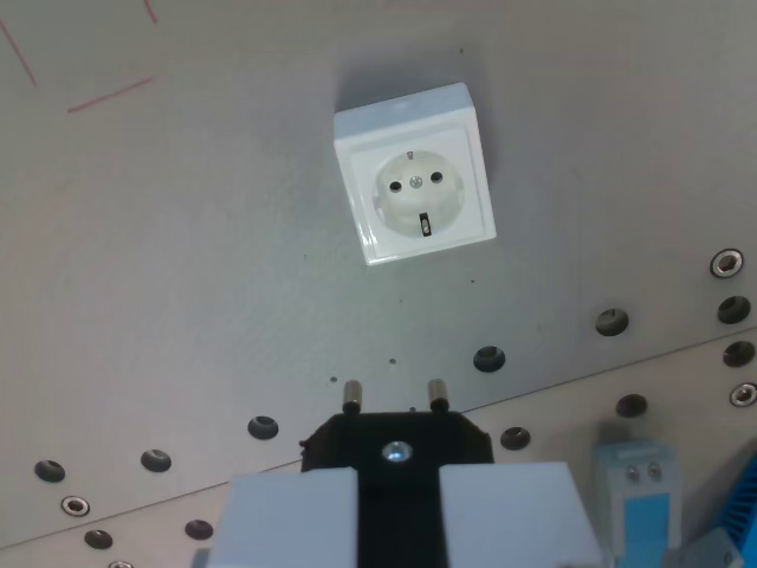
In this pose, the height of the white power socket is 5 cm.
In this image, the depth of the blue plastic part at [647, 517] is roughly 41 cm.
